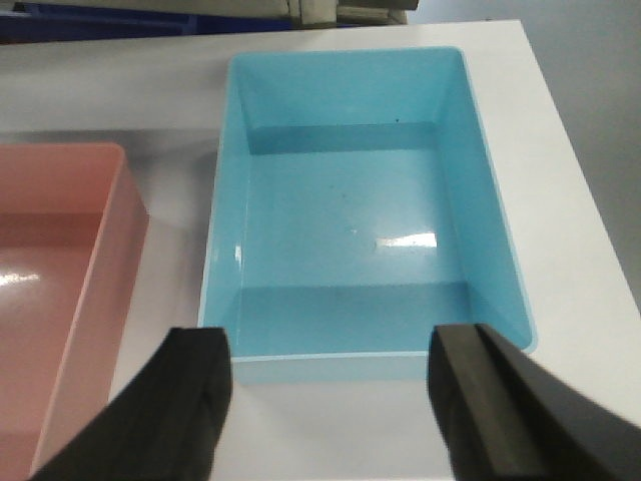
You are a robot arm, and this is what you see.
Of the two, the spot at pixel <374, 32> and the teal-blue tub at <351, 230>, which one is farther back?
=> The spot at pixel <374, 32>, I'd say.
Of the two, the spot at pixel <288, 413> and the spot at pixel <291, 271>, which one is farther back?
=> The spot at pixel <291, 271>, I'd say.
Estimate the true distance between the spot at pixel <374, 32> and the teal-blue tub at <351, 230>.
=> Just about 12.4 in.
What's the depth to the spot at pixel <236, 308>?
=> About 17.9 in.
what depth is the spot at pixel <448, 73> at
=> Depth: 20.4 in.
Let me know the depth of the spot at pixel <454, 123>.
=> Maybe 20.2 in.
